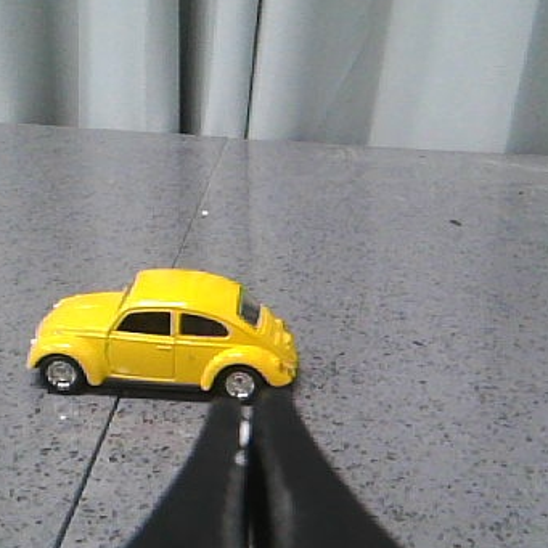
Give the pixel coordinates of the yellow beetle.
<164, 331>
